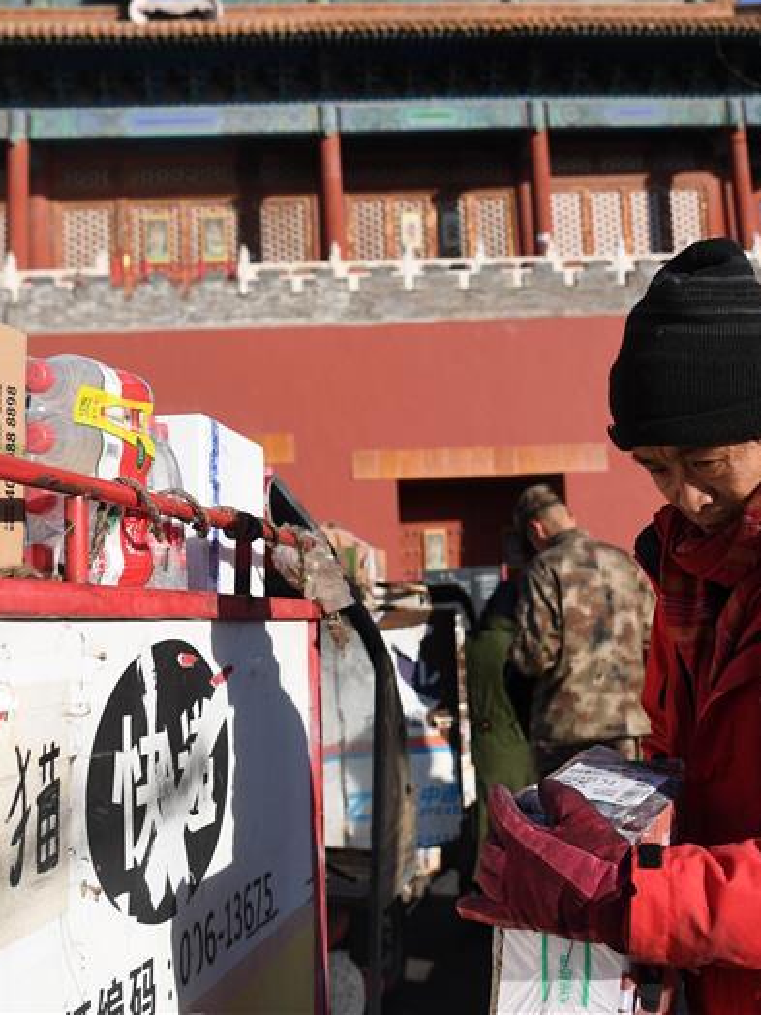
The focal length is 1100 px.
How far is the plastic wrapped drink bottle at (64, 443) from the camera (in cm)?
238.9
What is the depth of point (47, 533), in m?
2.248
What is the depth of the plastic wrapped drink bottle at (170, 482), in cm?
248.2
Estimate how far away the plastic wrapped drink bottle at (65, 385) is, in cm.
243.9
